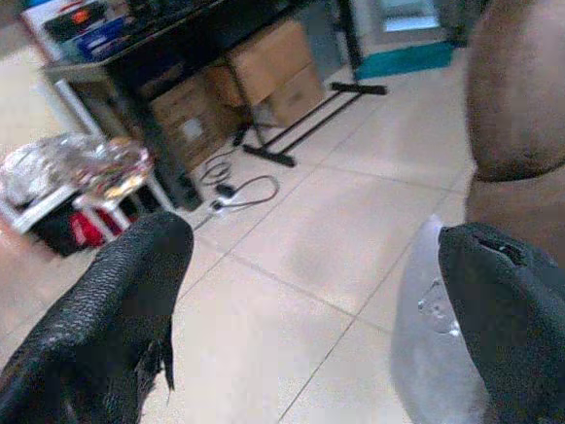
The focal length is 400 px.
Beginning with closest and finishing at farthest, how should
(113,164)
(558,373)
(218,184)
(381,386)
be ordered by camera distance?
(558,373)
(381,386)
(113,164)
(218,184)

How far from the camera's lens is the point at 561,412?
0.06m

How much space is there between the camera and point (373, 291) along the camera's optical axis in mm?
1108

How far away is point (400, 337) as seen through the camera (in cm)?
76.8

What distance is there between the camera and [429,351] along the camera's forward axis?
685 millimetres

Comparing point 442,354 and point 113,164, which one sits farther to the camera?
point 113,164

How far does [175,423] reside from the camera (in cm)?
100.6

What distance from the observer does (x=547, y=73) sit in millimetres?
655

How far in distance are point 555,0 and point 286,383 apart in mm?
960

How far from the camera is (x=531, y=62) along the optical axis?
0.65m

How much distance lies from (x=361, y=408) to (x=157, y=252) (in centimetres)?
93.9

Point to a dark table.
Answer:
[153, 46]

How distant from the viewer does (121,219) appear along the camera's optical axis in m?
1.55

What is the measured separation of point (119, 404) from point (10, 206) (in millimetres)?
1923

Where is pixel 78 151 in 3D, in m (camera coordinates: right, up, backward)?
(-0.743, 0.221, -1.441)

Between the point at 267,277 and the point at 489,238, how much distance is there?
122.1cm

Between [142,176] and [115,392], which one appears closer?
[115,392]

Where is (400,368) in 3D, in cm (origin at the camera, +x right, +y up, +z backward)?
(23.6, -31.2, -79.4)
